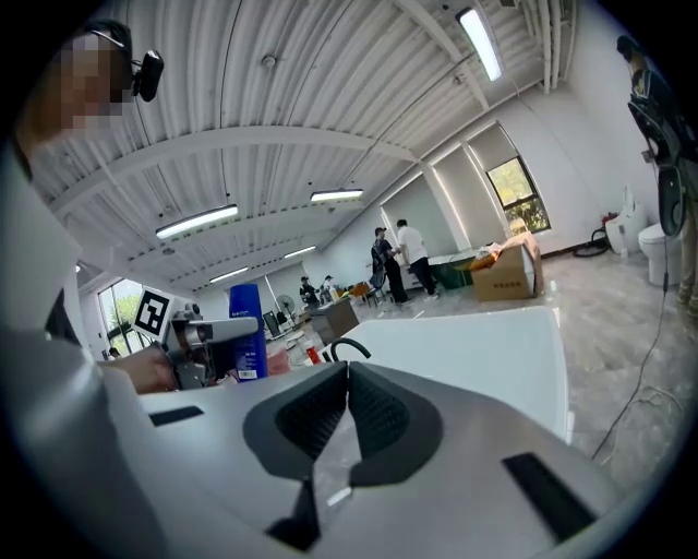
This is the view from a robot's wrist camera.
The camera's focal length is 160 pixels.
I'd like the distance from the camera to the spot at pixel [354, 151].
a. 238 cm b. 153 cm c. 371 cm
a.
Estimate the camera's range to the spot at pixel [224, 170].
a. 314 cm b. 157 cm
b.
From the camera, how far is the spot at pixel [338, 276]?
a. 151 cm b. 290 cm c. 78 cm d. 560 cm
d.
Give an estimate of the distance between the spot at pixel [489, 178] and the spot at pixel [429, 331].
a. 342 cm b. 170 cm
a.
